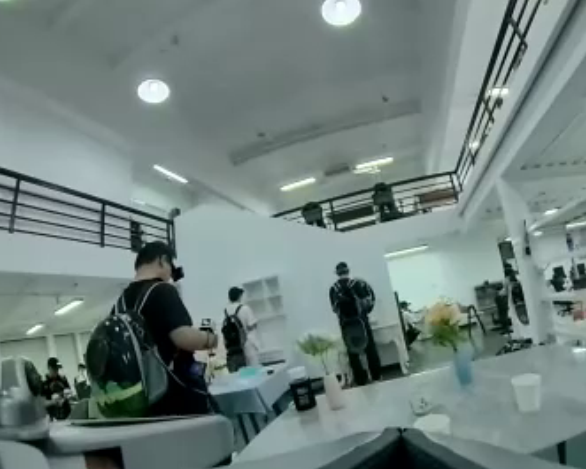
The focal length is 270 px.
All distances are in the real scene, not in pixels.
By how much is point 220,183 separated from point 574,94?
659.9cm

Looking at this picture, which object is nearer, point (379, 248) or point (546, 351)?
point (546, 351)

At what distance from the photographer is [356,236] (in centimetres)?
430.6

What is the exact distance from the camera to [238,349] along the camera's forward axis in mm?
3229

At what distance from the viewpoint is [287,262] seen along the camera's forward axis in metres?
4.391

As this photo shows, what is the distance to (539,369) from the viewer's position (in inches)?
19.92

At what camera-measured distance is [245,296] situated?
4394 millimetres

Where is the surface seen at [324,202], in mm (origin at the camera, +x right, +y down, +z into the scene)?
(680, -715, 6143)

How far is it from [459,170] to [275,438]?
5.701 metres

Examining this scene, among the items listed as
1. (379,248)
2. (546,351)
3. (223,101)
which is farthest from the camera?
(223,101)

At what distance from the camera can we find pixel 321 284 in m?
4.120

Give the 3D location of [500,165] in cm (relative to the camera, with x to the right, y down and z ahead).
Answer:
(239.2, -100.6, 265.3)

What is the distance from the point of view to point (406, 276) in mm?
5061

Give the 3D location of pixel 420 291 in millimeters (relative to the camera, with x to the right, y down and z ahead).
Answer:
(2503, 1088, 4862)

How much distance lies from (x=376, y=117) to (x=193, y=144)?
4026 mm

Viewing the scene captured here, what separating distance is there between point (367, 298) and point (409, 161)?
4254 millimetres

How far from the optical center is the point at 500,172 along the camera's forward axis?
2.708 meters

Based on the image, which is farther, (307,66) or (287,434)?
(307,66)

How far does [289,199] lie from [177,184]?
8.223 feet

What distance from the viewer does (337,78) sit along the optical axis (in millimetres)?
5013

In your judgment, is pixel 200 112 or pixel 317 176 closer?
pixel 200 112

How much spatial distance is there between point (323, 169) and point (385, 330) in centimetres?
449.4

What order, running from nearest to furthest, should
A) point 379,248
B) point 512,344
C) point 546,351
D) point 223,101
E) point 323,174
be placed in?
point 546,351 → point 512,344 → point 379,248 → point 223,101 → point 323,174
